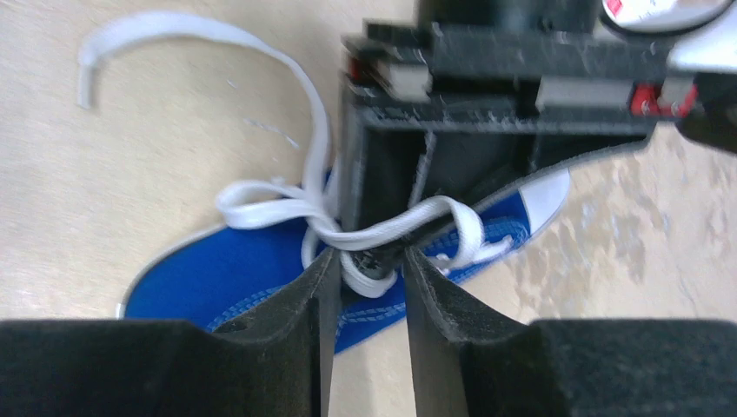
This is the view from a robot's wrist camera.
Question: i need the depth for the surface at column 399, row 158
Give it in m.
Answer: I'd estimate 0.123 metres.

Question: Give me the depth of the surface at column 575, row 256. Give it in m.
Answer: Somewhere near 0.287 metres.

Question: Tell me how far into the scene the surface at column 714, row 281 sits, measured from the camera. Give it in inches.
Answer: It's roughly 14.3 inches from the lens.

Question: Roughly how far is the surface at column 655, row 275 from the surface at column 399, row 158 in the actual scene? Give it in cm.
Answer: Roughly 32.2 centimetres.

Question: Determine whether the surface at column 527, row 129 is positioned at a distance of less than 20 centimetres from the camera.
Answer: Yep

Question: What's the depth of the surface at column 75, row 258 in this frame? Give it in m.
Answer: It's about 0.164 metres away.

